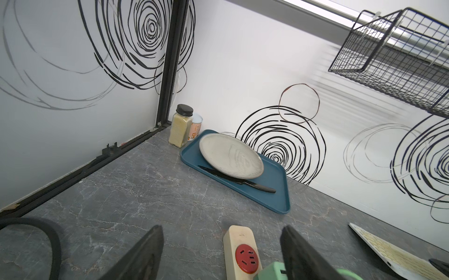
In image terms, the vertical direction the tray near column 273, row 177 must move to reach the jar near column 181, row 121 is up.
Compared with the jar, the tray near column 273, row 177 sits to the right in the photo.
